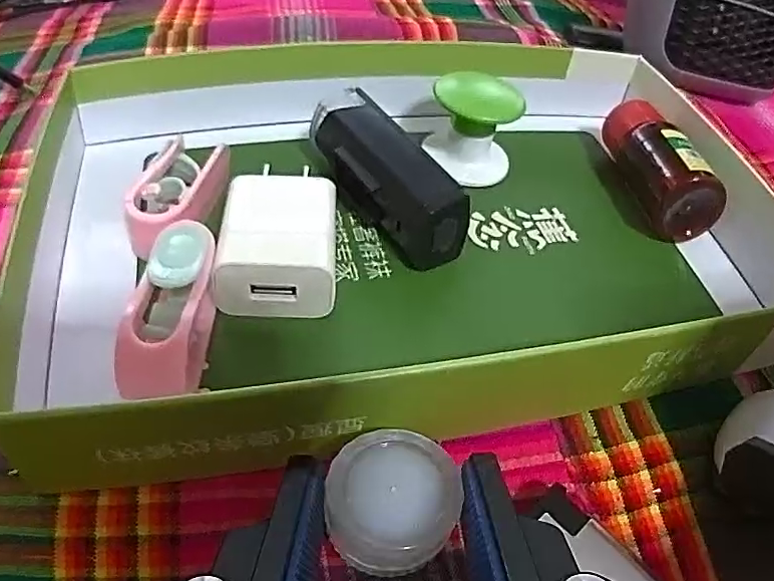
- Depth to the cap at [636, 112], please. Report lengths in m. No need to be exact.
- 0.22 m
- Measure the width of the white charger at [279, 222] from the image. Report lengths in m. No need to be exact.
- 0.03 m
